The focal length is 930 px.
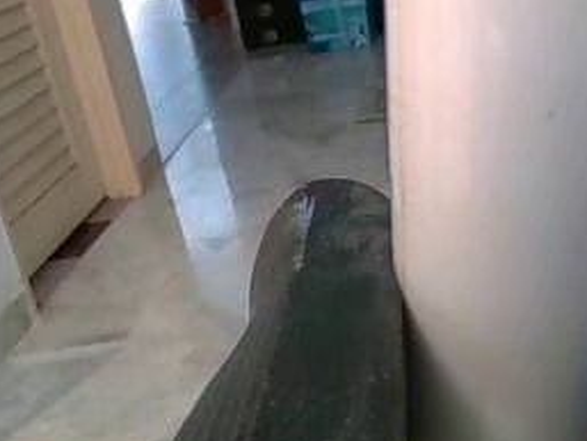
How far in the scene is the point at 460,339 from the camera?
74 mm

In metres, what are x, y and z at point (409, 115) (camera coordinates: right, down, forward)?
(0.009, -0.008, 0.071)

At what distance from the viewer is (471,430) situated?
77mm

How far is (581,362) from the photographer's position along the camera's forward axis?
0.242 ft

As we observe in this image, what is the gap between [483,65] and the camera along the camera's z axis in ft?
0.21

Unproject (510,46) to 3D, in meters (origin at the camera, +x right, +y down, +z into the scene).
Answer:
(0.015, -0.012, 0.064)

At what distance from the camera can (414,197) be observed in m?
0.07

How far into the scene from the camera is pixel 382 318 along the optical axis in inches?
2.75

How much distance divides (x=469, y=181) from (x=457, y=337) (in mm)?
13

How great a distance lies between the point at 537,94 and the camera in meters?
0.07

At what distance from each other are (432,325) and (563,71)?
0.02 m

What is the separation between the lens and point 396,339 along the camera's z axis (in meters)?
0.07

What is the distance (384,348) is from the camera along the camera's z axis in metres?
0.07

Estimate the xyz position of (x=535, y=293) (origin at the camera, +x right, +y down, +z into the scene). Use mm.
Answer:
(19, 6, 71)
